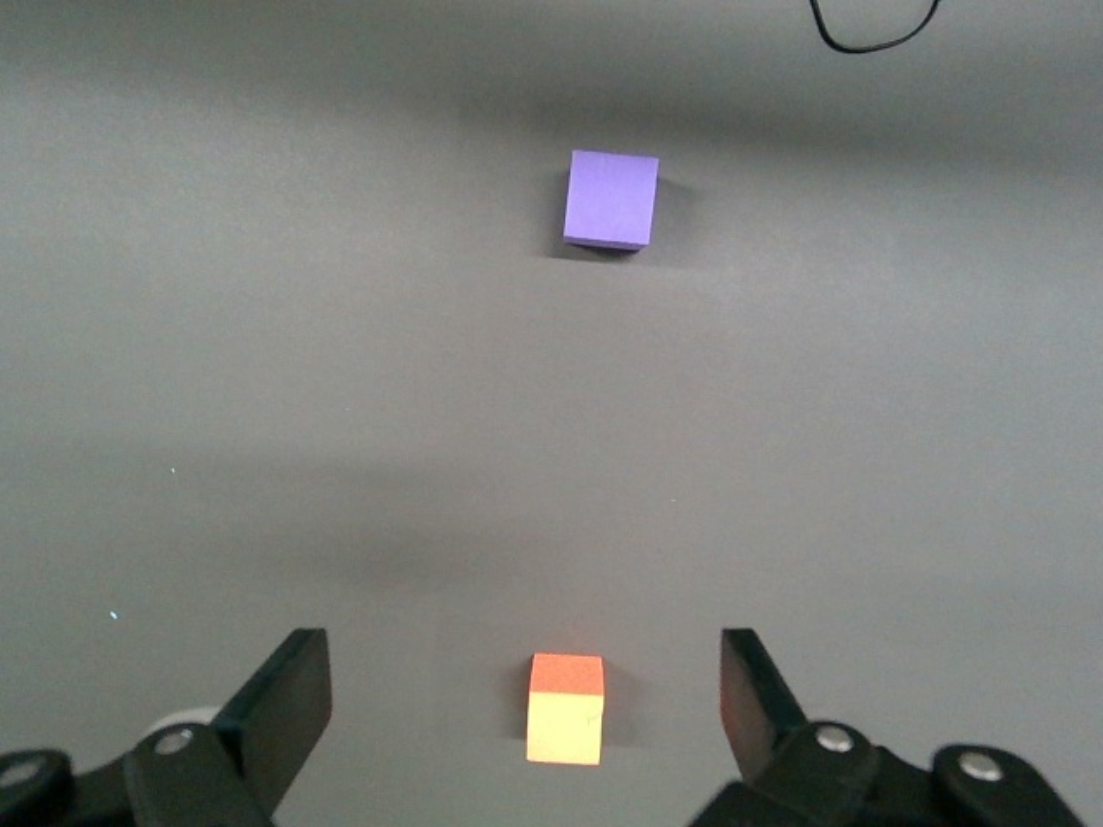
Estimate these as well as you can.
Relative to the photo, should the orange block at 566,708 be pushed down or up so it arrives at the purple block at 609,198?
(A) down
(B) up
(B)
Would the orange block at 566,708 turn out narrow enough for fingers spreading to 3 cm?
(A) Yes
(B) No
(B)
Would a finger opening of 4.8 cm be too small for the purple block at 609,198?
(A) No
(B) Yes
(B)
